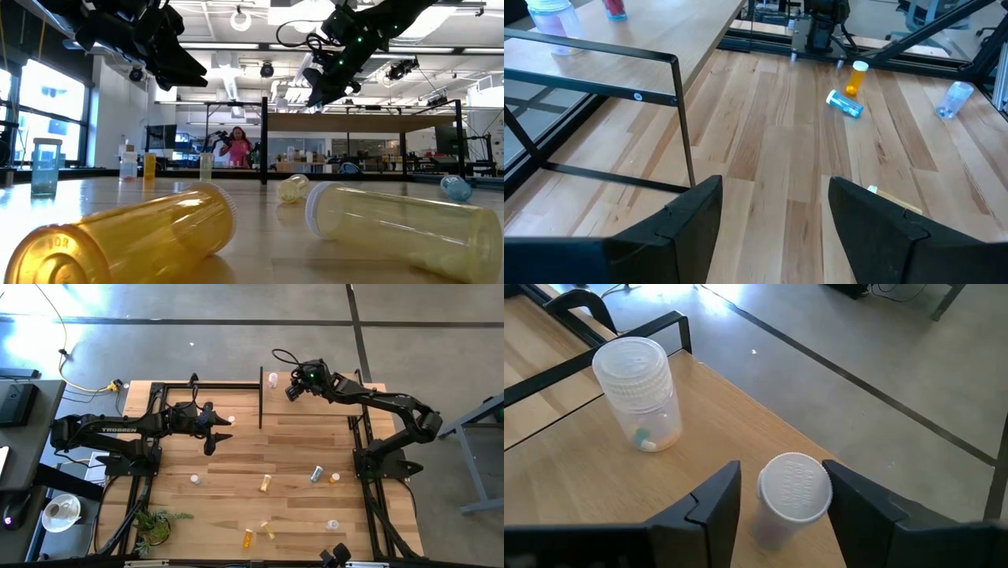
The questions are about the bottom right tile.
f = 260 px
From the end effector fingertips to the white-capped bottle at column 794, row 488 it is 1.9 cm.
